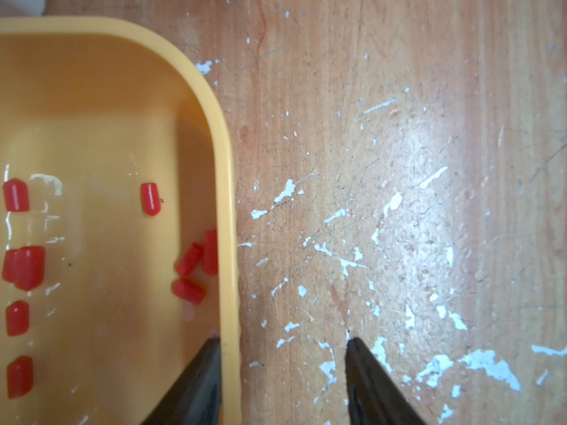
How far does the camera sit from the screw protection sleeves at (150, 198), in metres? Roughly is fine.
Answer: I'd say 0.14 metres.
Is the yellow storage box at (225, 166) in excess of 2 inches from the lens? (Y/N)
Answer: Y
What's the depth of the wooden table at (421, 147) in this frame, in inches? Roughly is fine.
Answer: Roughly 6 inches.
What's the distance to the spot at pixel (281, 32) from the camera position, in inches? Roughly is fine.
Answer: 6 inches, roughly.
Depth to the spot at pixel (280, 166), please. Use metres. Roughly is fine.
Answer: It's about 0.15 metres away.
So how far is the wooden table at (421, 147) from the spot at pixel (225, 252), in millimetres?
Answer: Best guess: 130 millimetres.
